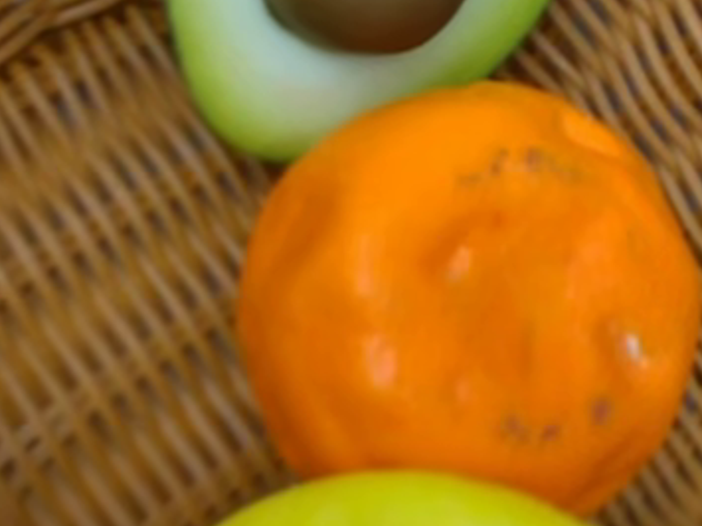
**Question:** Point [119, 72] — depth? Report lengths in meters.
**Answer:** Looks like 0.236 meters.

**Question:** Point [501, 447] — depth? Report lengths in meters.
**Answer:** Looks like 0.180 meters.

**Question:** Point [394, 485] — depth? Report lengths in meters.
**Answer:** Looks like 0.166 meters.

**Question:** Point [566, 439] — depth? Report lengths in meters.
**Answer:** Looks like 0.183 meters.

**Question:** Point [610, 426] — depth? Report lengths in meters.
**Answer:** Looks like 0.186 meters.

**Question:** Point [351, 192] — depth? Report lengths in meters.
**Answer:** Looks like 0.193 meters.

